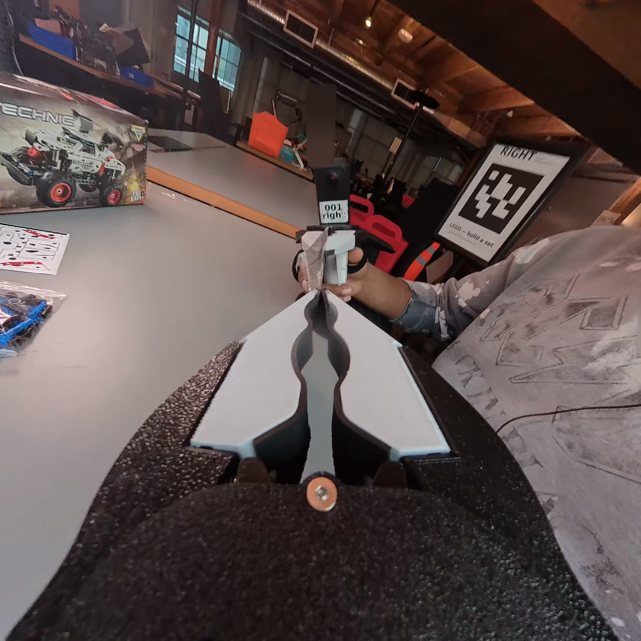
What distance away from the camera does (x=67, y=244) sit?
34.7cm

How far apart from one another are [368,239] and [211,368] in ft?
1.030

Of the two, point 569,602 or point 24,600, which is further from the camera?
point 24,600

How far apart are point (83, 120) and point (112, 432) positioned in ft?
1.430

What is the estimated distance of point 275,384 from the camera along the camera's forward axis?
8.0 cm

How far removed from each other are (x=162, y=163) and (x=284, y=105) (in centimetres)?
526.3

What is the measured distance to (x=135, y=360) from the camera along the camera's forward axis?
0.833 ft

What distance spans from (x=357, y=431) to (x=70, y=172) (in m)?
0.539

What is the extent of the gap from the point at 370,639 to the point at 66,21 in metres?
3.672

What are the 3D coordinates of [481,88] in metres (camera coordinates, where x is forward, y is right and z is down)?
(4.925, 2.944, -4.252)

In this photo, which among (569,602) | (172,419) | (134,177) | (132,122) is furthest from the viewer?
(134,177)

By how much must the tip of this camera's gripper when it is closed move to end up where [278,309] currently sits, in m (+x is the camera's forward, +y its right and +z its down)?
(0.272, -0.066, -0.003)

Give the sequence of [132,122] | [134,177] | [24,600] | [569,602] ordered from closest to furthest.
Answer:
[569,602] → [24,600] → [132,122] → [134,177]

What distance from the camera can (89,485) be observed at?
0.170 meters

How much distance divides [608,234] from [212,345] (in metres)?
0.482

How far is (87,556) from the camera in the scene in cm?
4.7

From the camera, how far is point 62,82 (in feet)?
7.299

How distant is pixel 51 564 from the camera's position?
0.458 ft

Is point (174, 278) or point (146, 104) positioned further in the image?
point (146, 104)

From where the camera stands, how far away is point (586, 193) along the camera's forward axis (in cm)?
454.6

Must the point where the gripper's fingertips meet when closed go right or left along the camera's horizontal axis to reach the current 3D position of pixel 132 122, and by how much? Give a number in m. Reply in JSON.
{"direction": "left", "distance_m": 0.305}

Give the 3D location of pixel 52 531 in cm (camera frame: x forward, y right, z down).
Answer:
(14.9, -14.8, 11.6)

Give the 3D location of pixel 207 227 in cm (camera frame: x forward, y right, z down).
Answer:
(56.5, -23.7, -19.5)

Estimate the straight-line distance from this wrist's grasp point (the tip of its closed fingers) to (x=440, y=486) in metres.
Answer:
0.111

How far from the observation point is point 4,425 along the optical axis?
0.177m

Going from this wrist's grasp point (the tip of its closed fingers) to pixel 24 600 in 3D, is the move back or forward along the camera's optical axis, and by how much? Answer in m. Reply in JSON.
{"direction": "back", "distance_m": 0.025}

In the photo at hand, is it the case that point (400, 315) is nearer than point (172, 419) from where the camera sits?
No
